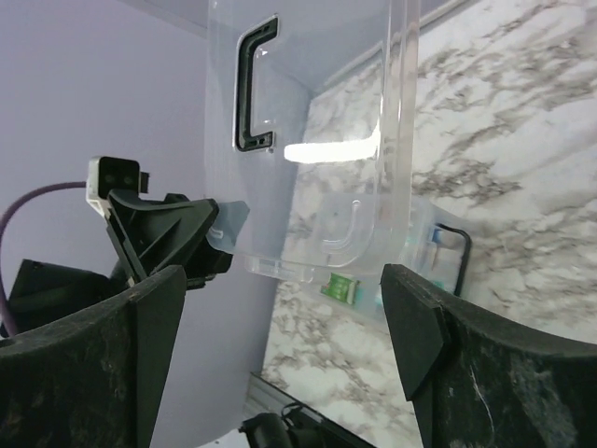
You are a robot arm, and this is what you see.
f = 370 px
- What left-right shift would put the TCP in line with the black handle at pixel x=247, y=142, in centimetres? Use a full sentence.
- The sideways correction needed to align the end effector with the black handle at pixel x=247, y=142 is 2.6 centimetres to the left.
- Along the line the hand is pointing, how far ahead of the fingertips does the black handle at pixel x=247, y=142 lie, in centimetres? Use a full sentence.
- Along the tool axis, the black handle at pixel x=247, y=142 sits beyond the tool tip by 11.6 centimetres.
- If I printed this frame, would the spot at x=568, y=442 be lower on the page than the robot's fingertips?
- Yes.
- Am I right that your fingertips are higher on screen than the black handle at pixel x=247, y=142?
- No.
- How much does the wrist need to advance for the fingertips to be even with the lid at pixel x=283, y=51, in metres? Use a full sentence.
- The fingertips would draw level with the lid at pixel x=283, y=51 after a forward move of 0.144 metres.
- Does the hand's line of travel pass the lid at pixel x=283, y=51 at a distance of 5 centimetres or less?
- Yes.
